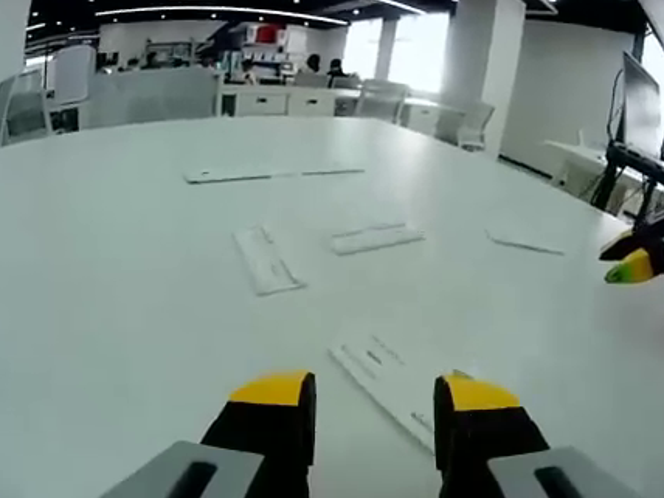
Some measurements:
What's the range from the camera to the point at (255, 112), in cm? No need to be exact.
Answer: 223
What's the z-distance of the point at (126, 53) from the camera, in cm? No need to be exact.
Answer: 508
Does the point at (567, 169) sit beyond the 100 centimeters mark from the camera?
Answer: Yes
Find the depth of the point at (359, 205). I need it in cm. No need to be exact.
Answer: 41
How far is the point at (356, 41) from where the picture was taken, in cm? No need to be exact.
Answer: 555
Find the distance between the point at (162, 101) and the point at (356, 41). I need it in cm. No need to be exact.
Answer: 591
